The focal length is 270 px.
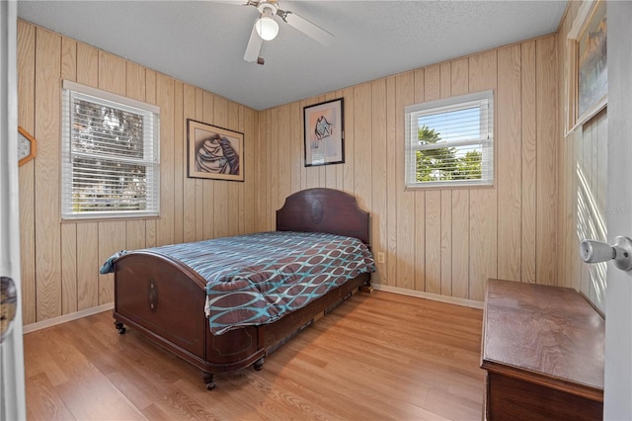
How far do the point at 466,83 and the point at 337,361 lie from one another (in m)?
2.78

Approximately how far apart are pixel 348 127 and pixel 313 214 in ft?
3.95

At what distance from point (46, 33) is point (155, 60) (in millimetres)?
787

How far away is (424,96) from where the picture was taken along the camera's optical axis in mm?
2879

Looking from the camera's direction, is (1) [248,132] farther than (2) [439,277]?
Yes

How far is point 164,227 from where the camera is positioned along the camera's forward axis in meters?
3.07

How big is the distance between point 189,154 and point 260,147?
3.97ft

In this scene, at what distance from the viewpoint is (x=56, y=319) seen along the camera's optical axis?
2.29 meters

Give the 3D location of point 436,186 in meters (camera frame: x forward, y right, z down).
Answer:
(2.81, 1.27, -0.25)

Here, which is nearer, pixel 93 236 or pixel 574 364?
pixel 574 364

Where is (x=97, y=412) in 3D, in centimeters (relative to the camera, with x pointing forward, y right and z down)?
(132, -108, 100)

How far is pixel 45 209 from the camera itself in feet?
7.40

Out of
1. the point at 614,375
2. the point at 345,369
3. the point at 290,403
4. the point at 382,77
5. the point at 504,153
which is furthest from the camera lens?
the point at 382,77

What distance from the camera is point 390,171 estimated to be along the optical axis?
3090 millimetres

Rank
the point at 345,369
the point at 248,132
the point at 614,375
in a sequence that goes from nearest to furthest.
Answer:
the point at 614,375 < the point at 345,369 < the point at 248,132

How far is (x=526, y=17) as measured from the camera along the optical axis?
6.93 ft

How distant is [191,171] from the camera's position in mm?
3324

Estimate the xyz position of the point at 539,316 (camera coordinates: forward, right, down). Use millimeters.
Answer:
(1293, 1079, 512)

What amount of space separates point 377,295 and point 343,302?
0.45 metres

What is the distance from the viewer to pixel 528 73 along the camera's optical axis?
7.86 ft

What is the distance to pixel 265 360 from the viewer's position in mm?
1770

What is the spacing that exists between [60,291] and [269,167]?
271 cm
